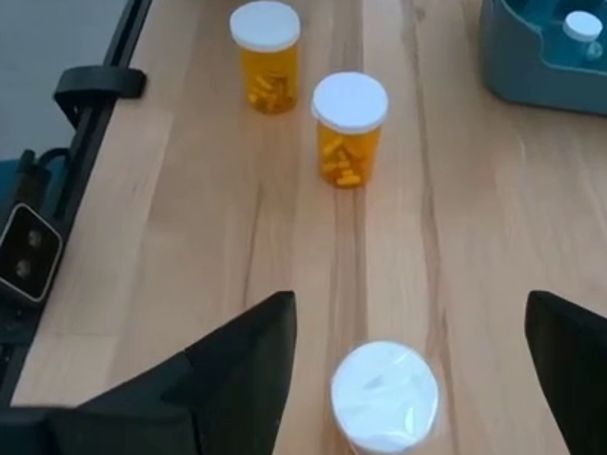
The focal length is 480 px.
1. I need to know: is the point at <576, 321> over 200 millimetres from the camera? True or false?
False.
2. For this image, determine the depth of the point at <519, 53>. A rough figure will do. Write numbers in words.
Three hundred eighteen millimetres.
3. Let me know the depth of the point at <479, 279>. A rough figure will do. Write numbers in words.
Two hundred ninety millimetres.
4. From this vantage point, how far off is the point at <235, 160>? A rough figure will do. Write numbers in words.
Three hundred forty-two millimetres.
